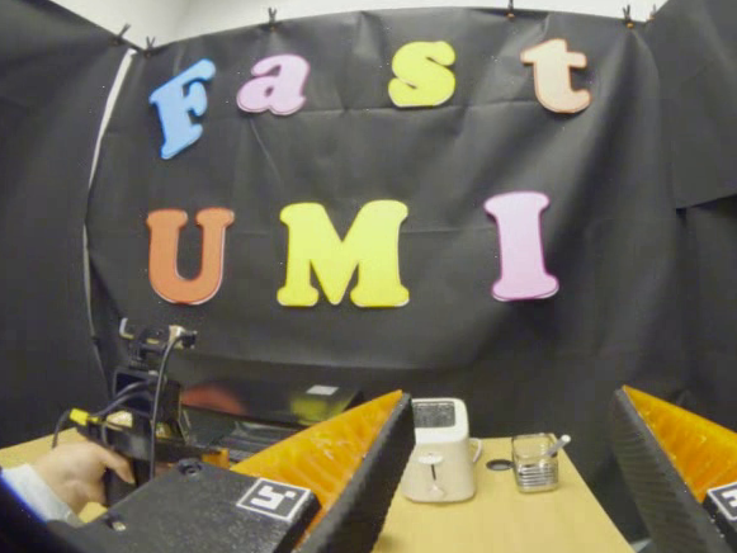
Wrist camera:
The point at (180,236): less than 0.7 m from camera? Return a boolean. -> false
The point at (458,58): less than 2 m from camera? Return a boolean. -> true
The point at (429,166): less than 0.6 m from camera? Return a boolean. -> false
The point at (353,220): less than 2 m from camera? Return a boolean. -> true
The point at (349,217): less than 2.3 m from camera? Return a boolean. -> true
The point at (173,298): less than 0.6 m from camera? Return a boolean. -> false
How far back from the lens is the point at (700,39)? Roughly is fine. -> 0.56 m
